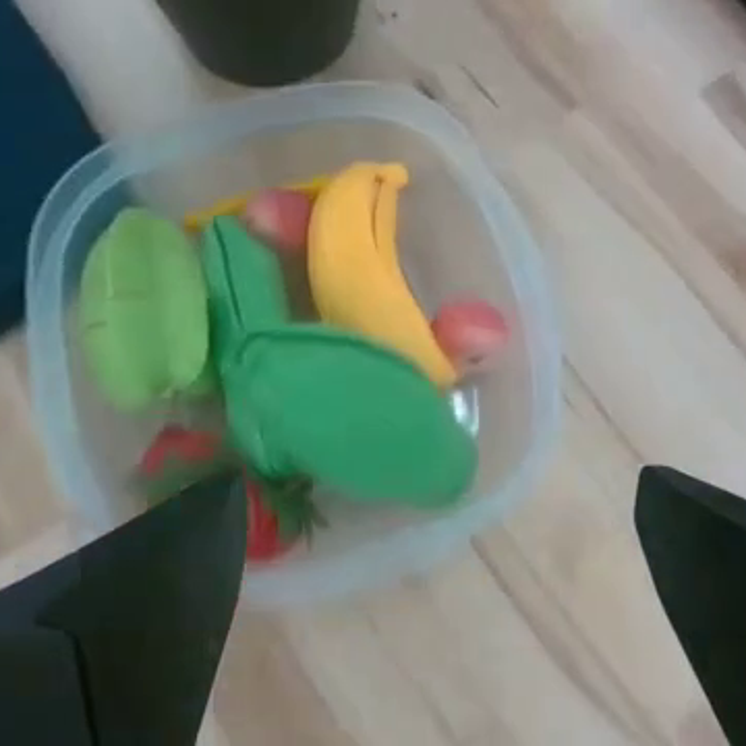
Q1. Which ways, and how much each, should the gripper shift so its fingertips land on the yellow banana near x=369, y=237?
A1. Left by 15 mm, up by 17 mm, forward by 152 mm

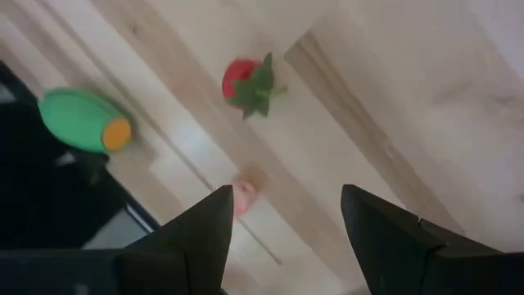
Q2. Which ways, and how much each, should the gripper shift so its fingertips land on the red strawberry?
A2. Left by 20 mm, up by 34 mm, forward by 72 mm

